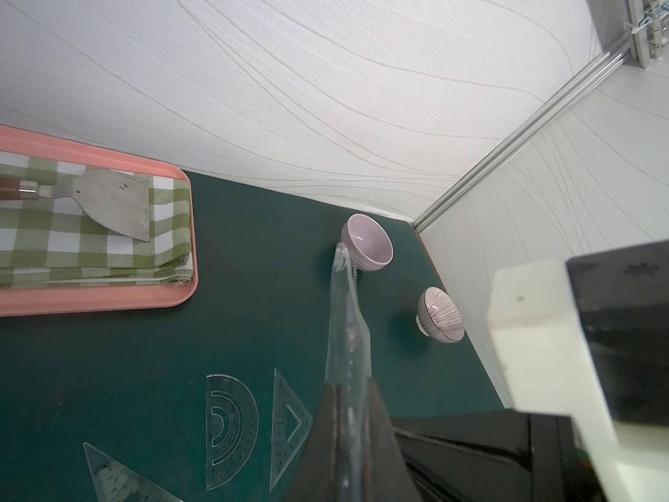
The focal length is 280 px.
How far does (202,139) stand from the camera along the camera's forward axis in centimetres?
44.5

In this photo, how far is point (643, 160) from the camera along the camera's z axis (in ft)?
1.633

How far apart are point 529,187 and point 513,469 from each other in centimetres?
70.9

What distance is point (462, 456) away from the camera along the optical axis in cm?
10.8

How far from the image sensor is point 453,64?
0.471 meters

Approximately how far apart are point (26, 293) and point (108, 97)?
0.237 meters

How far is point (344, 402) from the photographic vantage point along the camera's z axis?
3.12 inches

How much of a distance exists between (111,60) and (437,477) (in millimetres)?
477

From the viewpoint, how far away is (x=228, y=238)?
1.473ft

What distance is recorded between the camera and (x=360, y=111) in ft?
1.624

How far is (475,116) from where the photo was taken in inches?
22.83

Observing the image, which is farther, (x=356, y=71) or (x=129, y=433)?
(x=356, y=71)

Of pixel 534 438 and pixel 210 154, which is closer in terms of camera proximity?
pixel 534 438

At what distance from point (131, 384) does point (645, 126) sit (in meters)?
0.882

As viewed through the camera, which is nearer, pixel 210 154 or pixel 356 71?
pixel 356 71

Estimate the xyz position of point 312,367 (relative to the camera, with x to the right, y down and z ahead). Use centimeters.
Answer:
(-3.1, 15.5, 41.0)

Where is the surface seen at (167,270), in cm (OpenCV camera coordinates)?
(-20.6, 2.2, 35.7)
